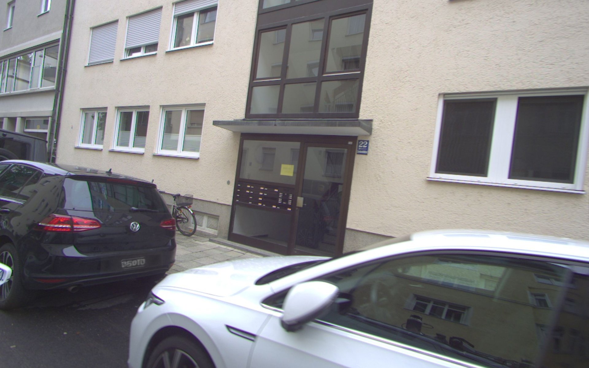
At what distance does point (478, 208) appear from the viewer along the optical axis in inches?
175

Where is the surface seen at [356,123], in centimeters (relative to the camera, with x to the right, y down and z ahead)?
(96, -104, 478)

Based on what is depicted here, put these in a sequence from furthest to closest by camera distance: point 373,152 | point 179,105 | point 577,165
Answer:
1. point 179,105
2. point 373,152
3. point 577,165

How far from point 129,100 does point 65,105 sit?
416 cm

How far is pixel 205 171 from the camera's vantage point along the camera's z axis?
735 centimetres

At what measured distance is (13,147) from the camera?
6142 millimetres

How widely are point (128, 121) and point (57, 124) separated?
3505mm

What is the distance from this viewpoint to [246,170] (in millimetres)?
7007

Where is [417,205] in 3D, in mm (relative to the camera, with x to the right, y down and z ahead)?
(1952, 197, 4874)

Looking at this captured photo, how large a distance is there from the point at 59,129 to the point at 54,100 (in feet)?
4.41

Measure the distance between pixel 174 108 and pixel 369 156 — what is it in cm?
563

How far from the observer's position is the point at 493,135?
14.6 ft

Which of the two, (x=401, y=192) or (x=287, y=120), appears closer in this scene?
(x=401, y=192)

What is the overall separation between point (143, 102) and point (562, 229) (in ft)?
31.8

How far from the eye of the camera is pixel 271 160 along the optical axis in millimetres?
7897

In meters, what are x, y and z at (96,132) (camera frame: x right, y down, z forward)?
(-6.78, -1.94, 10.28)

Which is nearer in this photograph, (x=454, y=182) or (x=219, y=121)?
(x=454, y=182)

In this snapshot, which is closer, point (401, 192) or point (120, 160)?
point (401, 192)

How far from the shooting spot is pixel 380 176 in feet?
17.0

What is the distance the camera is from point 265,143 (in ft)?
24.8

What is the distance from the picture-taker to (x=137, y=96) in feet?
29.2

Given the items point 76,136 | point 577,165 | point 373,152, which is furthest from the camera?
point 76,136

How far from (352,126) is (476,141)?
185cm
